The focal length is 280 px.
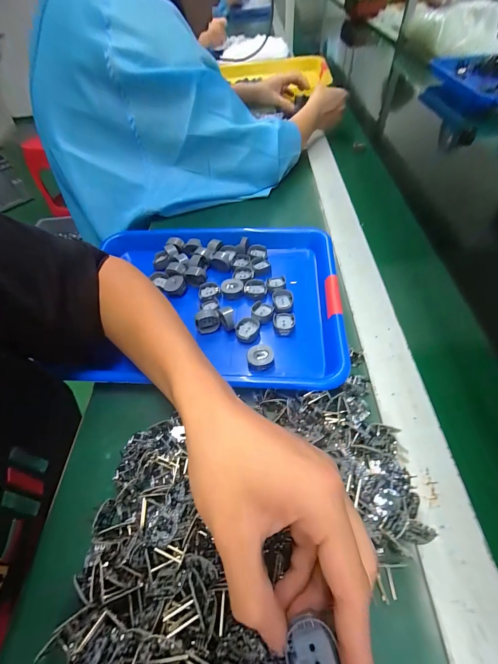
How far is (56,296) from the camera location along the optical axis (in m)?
0.233

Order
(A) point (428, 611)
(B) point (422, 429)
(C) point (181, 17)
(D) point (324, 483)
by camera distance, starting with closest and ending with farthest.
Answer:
(D) point (324, 483), (A) point (428, 611), (B) point (422, 429), (C) point (181, 17)

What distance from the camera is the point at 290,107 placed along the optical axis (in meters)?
0.775

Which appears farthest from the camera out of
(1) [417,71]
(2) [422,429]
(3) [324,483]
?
(1) [417,71]

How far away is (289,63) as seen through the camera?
3.074 feet

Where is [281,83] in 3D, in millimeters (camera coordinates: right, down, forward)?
(80, -614, 701)

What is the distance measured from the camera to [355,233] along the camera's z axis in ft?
1.387

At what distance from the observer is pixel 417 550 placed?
0.211 metres

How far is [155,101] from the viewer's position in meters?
0.423

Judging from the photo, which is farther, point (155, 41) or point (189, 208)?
point (189, 208)

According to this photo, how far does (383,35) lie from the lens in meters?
1.340

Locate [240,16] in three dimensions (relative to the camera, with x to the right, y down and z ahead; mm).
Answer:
(-49, -1882, 1692)

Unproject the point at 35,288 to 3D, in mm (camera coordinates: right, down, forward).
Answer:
(-163, -33, 217)

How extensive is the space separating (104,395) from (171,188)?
36.9cm

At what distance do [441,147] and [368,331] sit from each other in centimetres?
152.0

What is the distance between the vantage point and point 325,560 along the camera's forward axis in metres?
0.126

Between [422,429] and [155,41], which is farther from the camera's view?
[155,41]

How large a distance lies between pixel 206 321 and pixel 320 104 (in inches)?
22.28

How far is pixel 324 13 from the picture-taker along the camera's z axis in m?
1.950

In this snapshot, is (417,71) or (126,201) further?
(417,71)

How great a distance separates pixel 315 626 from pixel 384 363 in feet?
0.747

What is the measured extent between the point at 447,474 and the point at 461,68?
1.126 meters

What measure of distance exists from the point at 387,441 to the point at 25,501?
0.296 m
